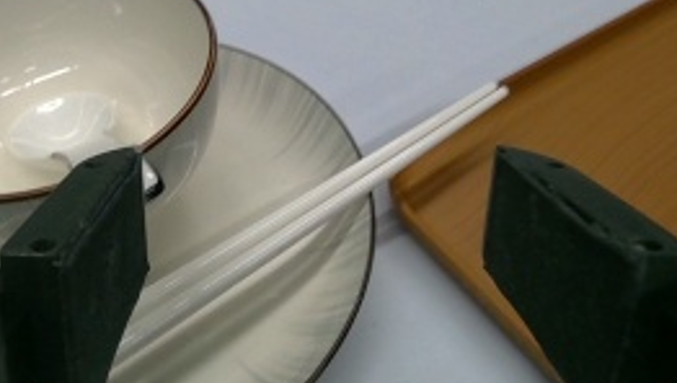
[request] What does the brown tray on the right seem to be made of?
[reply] Wood or wood-look material
[request] i need the depth for the point at [357, 350]
Measure in metres.
[reply] About 0.194 metres.
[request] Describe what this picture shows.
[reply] Two dark gripper fingers frame a pair of white chopsticks lying across a pale plate, with a bowl holding a white spoon on the left and a brown tray on the right, all on a whitish surface.
[request] How far off is the point at [520, 81] from whoever took this picture? Measure in metres.
[reply] About 0.268 metres.
[request] Please tell me the depth of the white spoon near [58, 125] as seen from the camera. Measure in metres.
[reply] About 0.202 metres.
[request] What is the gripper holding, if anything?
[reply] The gripper's jaws are open and don't appear to be holding anything.
[request] What's the depth to the chopsticks near [319, 203]? Measure in metres.
[reply] About 0.192 metres.
